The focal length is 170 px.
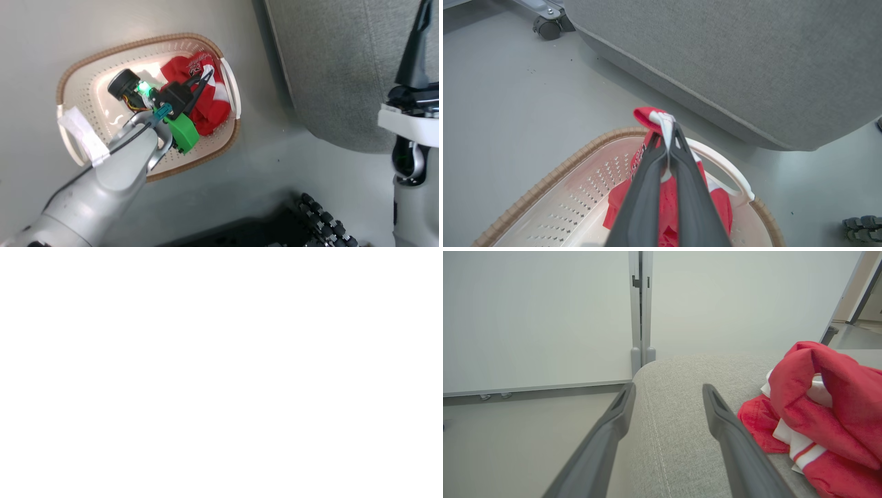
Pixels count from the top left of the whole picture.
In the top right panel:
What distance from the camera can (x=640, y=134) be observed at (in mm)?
192

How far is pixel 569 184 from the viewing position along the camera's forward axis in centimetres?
17.1

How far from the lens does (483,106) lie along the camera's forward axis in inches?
12.45

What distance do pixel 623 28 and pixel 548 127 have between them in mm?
236

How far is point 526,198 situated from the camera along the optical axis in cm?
13.7

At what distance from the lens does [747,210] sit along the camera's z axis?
0.610 feet

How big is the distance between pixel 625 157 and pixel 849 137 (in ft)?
2.306

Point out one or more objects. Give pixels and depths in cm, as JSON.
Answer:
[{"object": "black caster", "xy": [547, 29], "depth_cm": 42.2}, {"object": "pale metal frame leg", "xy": [542, 9], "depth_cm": 41.3}]

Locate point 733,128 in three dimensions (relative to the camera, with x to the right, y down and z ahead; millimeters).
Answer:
(133, 19, 319)

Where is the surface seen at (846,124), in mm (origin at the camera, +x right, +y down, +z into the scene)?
(243, 8, 210)

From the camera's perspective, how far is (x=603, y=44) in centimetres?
32.1

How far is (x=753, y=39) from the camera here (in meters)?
0.190

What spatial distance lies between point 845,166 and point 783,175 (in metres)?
0.232

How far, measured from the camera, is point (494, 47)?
0.393 m

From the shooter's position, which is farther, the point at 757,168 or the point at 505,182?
the point at 757,168

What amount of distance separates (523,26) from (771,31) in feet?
1.951

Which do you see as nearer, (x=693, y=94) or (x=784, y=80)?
(x=784, y=80)

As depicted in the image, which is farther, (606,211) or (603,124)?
(603,124)
